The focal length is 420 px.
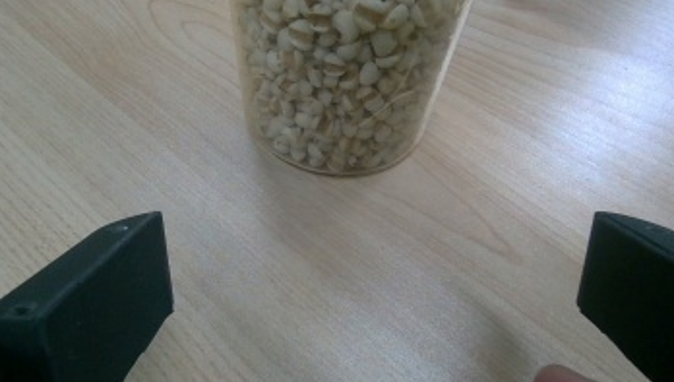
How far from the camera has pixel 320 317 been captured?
0.119m

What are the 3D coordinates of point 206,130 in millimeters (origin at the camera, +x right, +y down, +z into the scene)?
(-48, -22, 155)

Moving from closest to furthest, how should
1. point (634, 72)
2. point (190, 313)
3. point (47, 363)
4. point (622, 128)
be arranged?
point (47, 363) → point (190, 313) → point (622, 128) → point (634, 72)

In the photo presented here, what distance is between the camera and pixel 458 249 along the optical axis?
0.443 ft

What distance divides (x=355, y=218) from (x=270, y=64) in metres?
0.055

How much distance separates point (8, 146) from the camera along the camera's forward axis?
0.472ft

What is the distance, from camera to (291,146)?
14.1 centimetres

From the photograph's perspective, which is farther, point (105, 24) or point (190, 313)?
point (105, 24)

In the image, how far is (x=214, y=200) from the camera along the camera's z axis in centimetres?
13.8

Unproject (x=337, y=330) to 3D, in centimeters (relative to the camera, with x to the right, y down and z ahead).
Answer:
(0.0, 3.9, 11.7)

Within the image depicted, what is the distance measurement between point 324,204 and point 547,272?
7.5 centimetres

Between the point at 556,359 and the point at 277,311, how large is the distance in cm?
8.0

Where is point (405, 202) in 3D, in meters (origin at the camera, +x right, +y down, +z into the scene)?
(0.023, 0.004, 0.144)

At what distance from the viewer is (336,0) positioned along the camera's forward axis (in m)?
0.099

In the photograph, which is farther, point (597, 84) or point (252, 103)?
point (597, 84)

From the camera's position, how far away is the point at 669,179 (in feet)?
0.523

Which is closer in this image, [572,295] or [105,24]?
[572,295]

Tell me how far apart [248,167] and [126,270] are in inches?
3.04

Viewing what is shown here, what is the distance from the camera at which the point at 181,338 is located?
112 mm

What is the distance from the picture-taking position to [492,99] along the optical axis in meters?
0.177

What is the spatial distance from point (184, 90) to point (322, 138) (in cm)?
6.8

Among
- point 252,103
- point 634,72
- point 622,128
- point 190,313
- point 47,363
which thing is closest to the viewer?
point 47,363

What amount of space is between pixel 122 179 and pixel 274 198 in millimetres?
51
